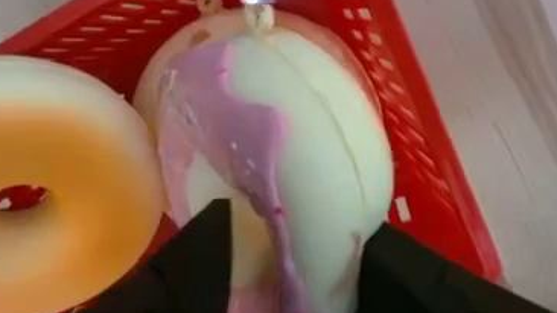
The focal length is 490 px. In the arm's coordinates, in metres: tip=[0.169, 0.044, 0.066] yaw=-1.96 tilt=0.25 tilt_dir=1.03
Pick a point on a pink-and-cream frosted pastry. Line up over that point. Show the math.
Pink-and-cream frosted pastry: pixel (276, 160)
Where the gripper would land: (290, 223)
Gap right in the picture ≈ -0.001 m
Gap up in the picture ≈ 0.022 m
Picture right, in the arm's axes = (cos(yaw), sin(yaw)) = (cos(-1.96), sin(-1.96)) = (-0.379, -0.925)
Picture up, in the arm's axes = (-sin(yaw), cos(yaw)) = (0.925, -0.379)
Move = gap right * picture right + gap up * picture up = -0.001 * (-0.379, -0.925) + 0.022 * (0.925, -0.379) = (0.021, -0.007) m
Goal = tip + move = (0.169, 0.044) + (0.021, -0.007) = (0.190, 0.037) m
Length of the move = sqrt(0.021^2 + (-0.007)^2) = 0.022 m
Lined up before moving (within 0.02 m)? 0.022 >= 0.02, so no
